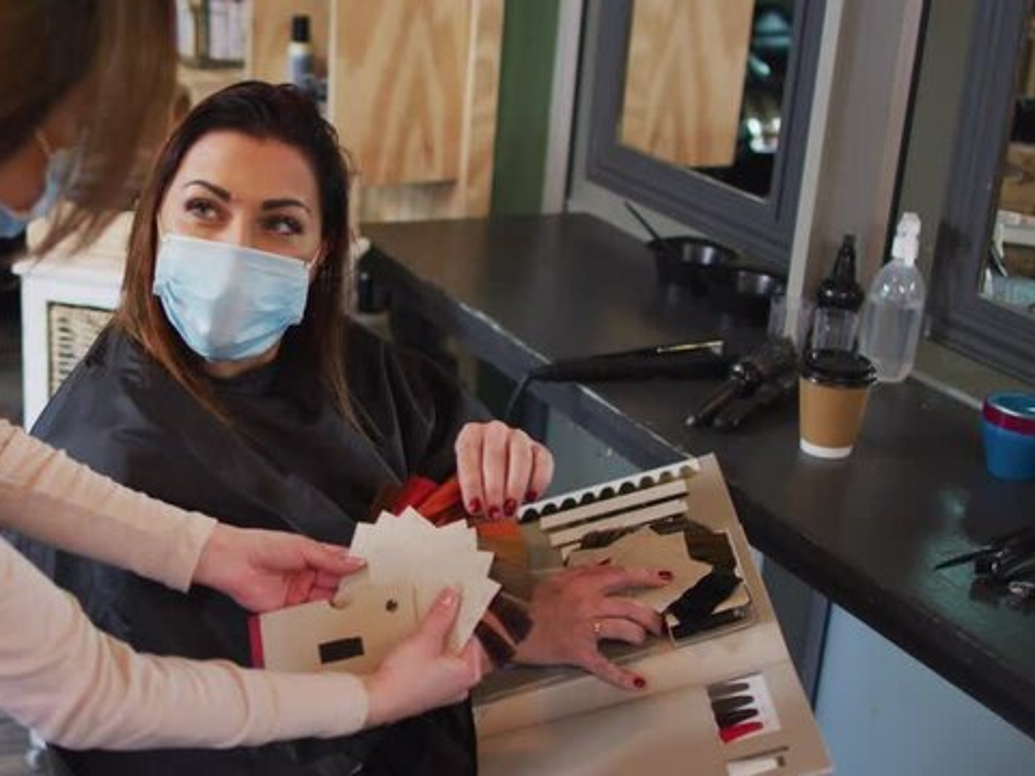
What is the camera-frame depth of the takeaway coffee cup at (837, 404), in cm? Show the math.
Edge pixels: (846, 350), (814, 457)
Physical size across the line of sight ≈ 12.6 cm
Size in the image = √((846 - 814)² + (457 - 350)²) = 112 px
Focal length ≈ 1500 px
Distance from the camera = focal length × physical size / size in the image = 1500 × 12.6 / 112 = 168.8 cm
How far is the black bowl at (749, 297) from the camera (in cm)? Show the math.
Edge pixels: (707, 274), (773, 303)
Physical size across the line of sight ≈ 10.5 cm
Size in the image = √((773 - 707)² + (303 - 274)²) = 72 px
Distance from the camera = focal length × physical size / size in the image = 1500 × 10.5 / 72 = 218.8 cm
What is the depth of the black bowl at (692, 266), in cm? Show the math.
Edge pixels: (649, 241), (735, 261)
Physical size across the line of sight ≈ 13.8 cm
Size in the image = √((735 - 649)² + (261 - 241)²) = 88 px
Distance from the camera = focal length × physical size / size in the image = 1500 × 13.8 / 88 = 235.2 cm
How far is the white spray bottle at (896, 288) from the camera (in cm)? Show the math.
Edge pixels: (906, 212), (885, 384)
Physical size across the line of sight ≈ 22.5 cm
Size in the image = √((906 - 885)² + (384 - 212)²) = 173 px
Distance from the camera = focal length × physical size / size in the image = 1500 × 22.5 / 173 = 195.1 cm
